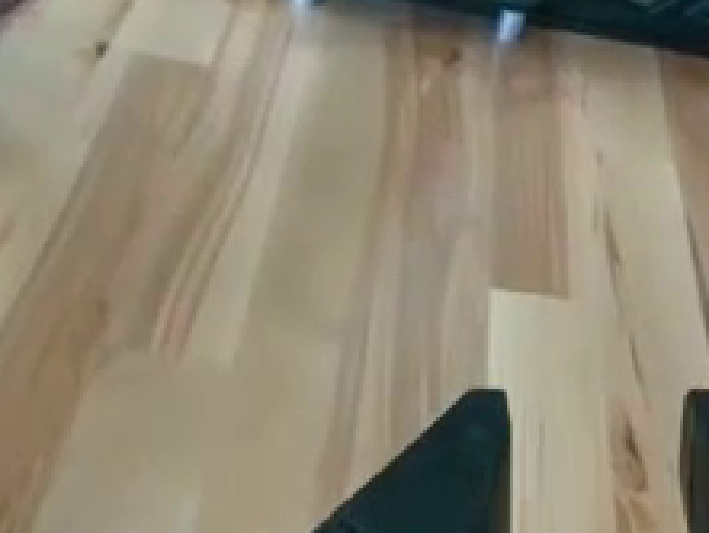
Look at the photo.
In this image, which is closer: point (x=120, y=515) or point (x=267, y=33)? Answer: point (x=120, y=515)
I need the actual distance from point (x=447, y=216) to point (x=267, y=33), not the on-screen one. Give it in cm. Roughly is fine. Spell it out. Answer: fifteen centimetres
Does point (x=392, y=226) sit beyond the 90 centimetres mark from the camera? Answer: no
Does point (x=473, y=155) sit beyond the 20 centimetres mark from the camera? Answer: yes
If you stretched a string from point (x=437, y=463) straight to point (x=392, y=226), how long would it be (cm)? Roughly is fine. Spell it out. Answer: thirty-four centimetres
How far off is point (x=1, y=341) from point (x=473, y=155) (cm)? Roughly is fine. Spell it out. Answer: twenty-one centimetres
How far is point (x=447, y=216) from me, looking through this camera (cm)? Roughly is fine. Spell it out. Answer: forty-three centimetres
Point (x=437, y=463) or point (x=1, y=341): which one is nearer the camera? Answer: point (x=437, y=463)
